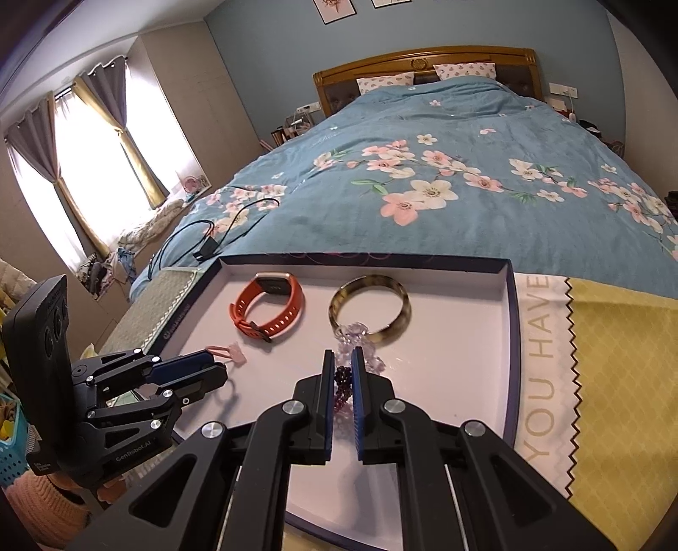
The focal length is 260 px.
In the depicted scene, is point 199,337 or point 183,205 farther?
point 183,205

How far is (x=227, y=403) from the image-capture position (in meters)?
0.18

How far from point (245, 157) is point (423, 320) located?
9.238 feet

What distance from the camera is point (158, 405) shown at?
0.12 m

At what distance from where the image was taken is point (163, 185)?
1.91 meters

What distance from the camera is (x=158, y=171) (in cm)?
183.3

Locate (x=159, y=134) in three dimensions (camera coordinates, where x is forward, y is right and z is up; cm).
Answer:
(169.8, -173.6, 152.7)

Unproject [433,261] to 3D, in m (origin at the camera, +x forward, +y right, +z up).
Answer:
(0.183, 0.069, 0.024)

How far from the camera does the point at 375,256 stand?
7.97 inches

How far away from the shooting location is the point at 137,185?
5.669 ft

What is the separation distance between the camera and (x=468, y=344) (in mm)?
156

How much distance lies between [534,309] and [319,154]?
835 mm

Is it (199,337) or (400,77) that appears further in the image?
(400,77)

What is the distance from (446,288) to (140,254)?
2195mm

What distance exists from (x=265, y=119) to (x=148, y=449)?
2949 millimetres

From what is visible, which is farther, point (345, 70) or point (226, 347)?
point (345, 70)

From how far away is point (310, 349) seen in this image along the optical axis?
19.4 cm

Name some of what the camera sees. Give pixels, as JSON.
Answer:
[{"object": "amber bangle", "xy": [368, 310]}]
